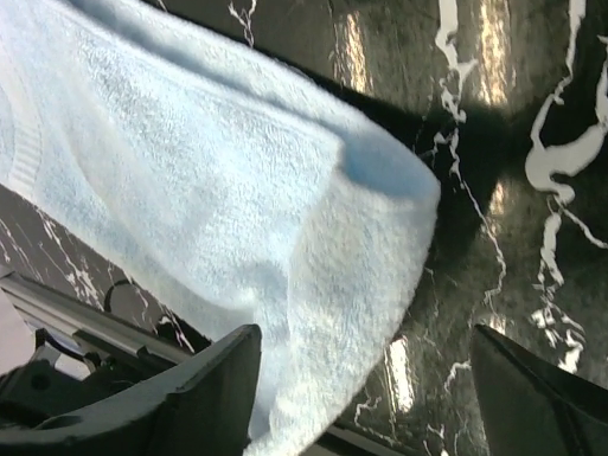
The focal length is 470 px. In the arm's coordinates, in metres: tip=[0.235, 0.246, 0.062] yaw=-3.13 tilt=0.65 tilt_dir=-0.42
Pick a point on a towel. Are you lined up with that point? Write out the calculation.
Towel: at (250, 199)
Spot straight below the gripper: (381, 319)
Offset right in the picture ≈ -0.084 m
Offset up in the picture ≈ 0.012 m
Picture right, in the arm's axes = (cos(yaw), sin(yaw)) = (cos(-3.13), sin(-3.13)) = (-1.000, -0.012)
Picture up, in the arm's axes = (-sin(yaw), cos(yaw)) = (0.012, -1.000)
Move = offset right × picture right + offset up × picture up = -0.084 × (-1.000, -0.012) + 0.012 × (0.012, -1.000) = (0.084, -0.011) m
Target = tip + move = (0.235, 0.246) + (0.084, -0.011) = (0.319, 0.235) m
Distance to move = √(0.084² + (-0.011)²) = 0.085 m
Lined up (within 0.02 m)? 0.085 ≥ 0.02, so no
